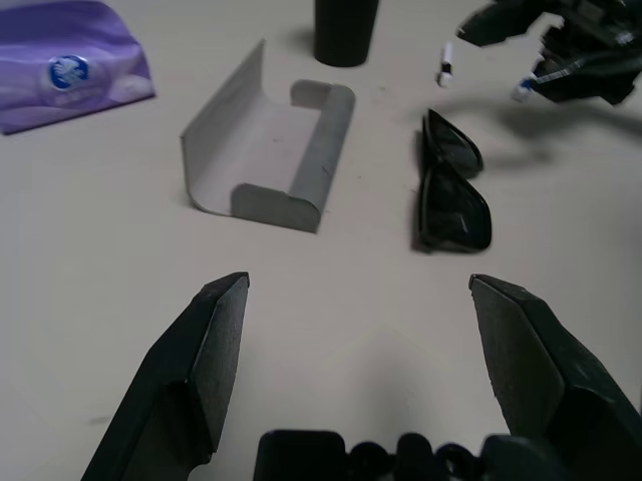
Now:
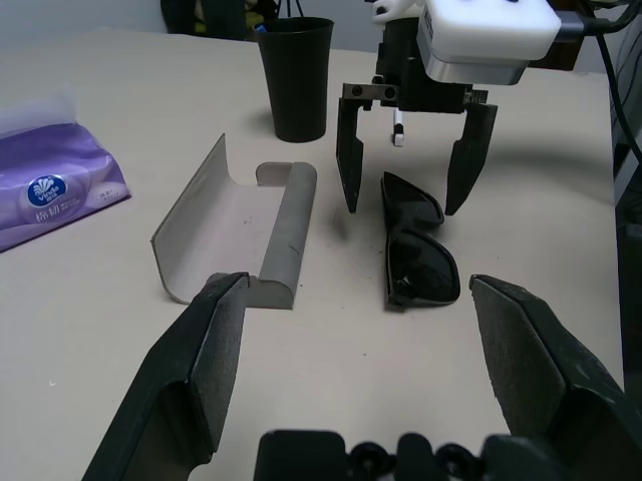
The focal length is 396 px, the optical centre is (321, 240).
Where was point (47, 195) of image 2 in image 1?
[69, 78]
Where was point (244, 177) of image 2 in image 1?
[277, 94]
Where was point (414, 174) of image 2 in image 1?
[457, 118]
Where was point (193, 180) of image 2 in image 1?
[228, 83]
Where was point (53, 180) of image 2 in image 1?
[77, 62]
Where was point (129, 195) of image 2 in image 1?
[154, 95]
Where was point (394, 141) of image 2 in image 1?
[439, 81]
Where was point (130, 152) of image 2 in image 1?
[158, 50]
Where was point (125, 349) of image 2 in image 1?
[142, 247]
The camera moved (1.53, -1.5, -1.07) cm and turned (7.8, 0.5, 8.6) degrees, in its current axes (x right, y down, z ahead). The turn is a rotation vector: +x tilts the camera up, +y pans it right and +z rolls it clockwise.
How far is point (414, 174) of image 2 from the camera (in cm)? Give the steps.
Match in image 1: (457, 118)
Lens distortion: small
Without the rotation = (457, 118) rotated by (-7.8, -0.5, -8.6) degrees = (433, 157)
Parallax in x = 433 - 414 = 19 px
Pixels from centre = 433 - 321 = 112 px
Depth = (focal length × move right - pixels from centre × move ahead) / parallax = (396 × 1.53 - 112 × (-1.07)) / 19 = (605.88 - (-119.84)) / 19 = 725.72 / 19 = 38.2 cm
